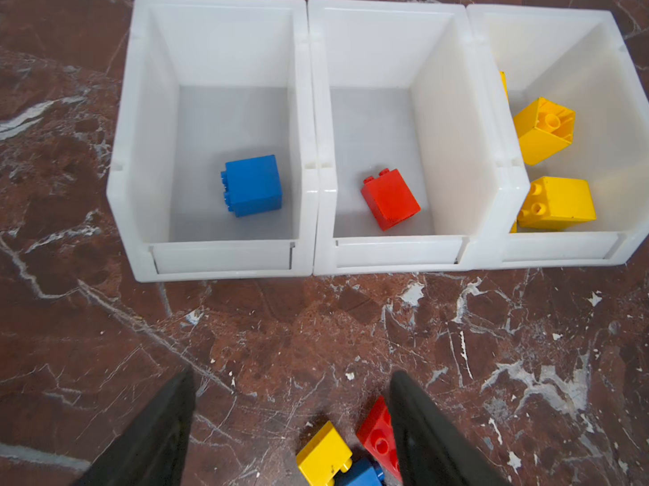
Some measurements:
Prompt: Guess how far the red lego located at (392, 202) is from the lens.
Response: 244 millimeters

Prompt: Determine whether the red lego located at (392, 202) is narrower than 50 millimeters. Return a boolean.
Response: true

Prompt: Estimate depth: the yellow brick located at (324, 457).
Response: 195 millimeters

